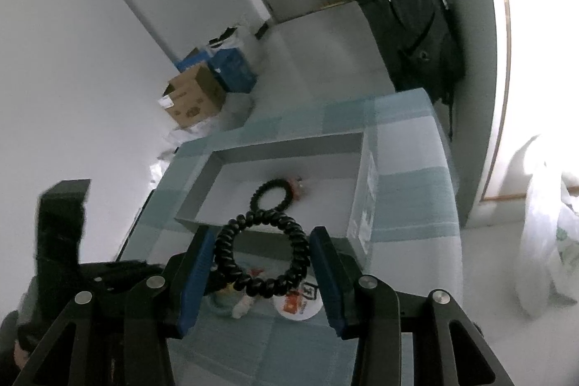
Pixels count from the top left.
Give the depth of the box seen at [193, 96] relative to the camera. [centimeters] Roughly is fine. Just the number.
116
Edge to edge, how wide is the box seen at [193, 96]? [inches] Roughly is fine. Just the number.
12
